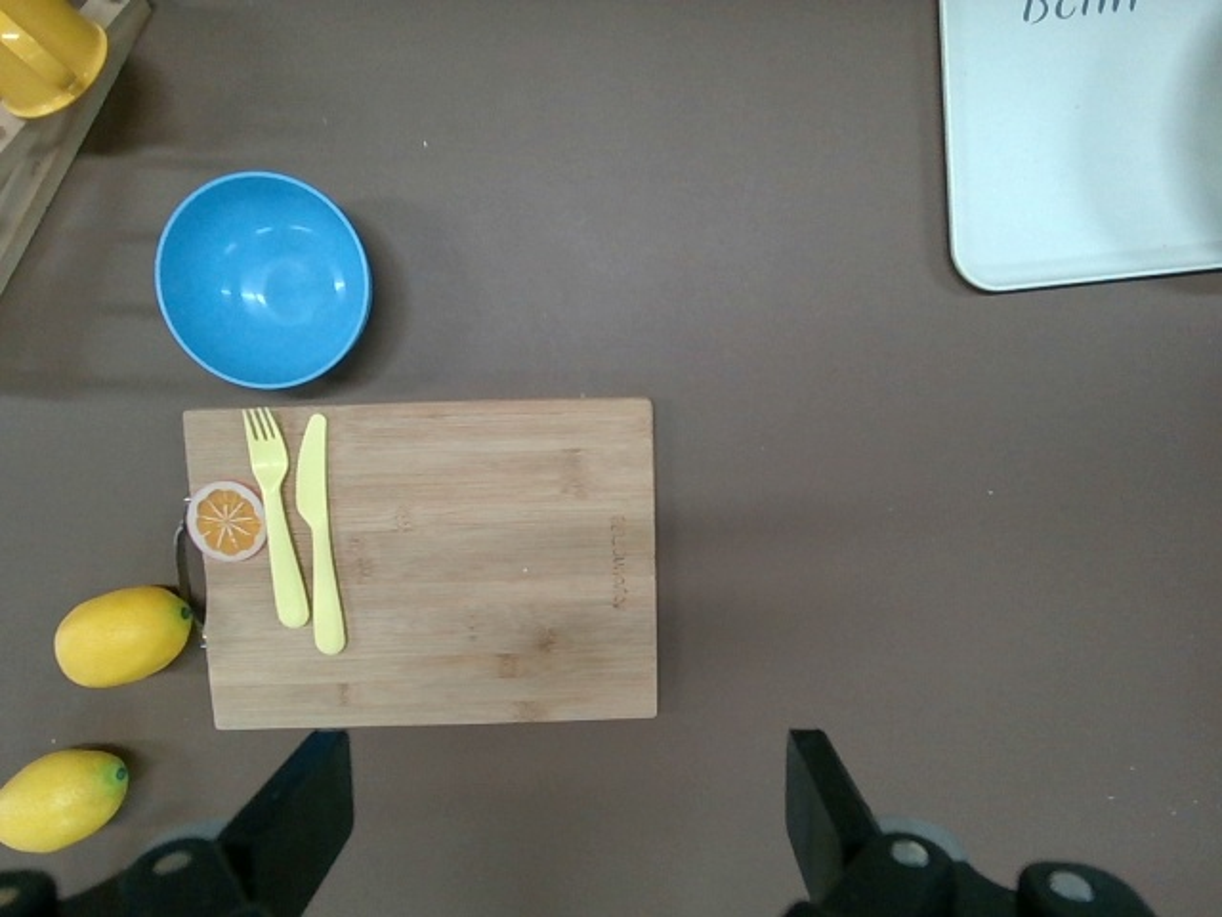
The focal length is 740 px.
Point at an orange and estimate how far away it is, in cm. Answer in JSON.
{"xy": [226, 524], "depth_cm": 52.2}
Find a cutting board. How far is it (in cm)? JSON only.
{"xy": [493, 520], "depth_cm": 53.0}
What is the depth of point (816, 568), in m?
0.555
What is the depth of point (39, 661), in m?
0.549
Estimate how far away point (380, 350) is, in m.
0.527
